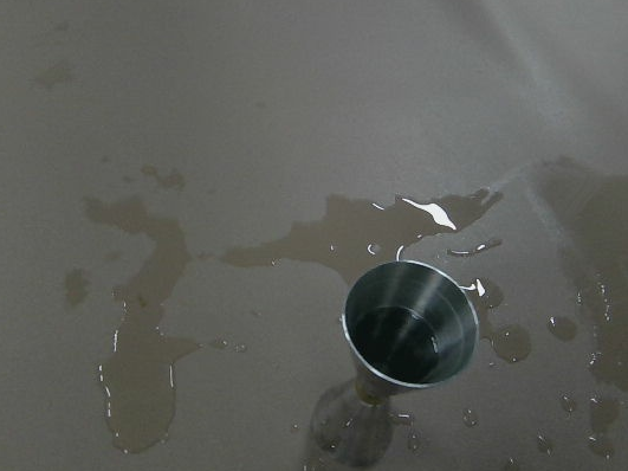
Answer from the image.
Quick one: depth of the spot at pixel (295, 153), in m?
0.345 m
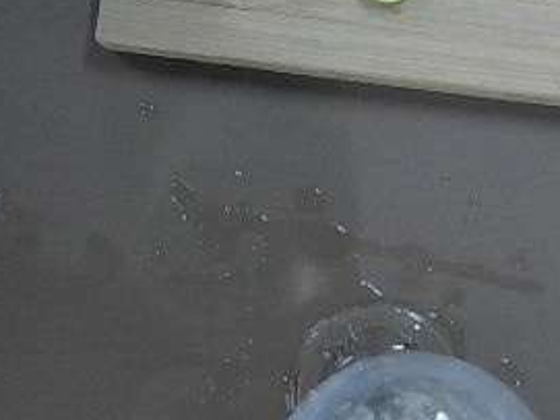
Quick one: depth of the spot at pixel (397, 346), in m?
0.380 m
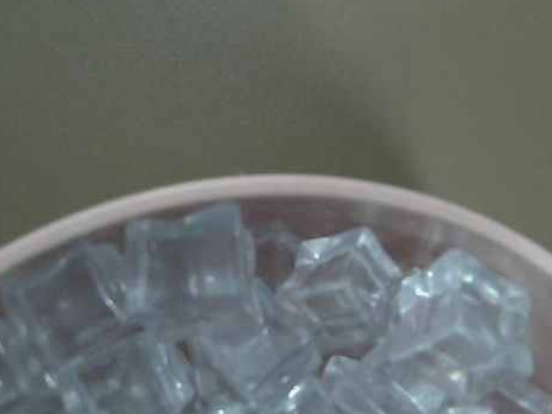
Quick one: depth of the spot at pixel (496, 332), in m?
0.129 m
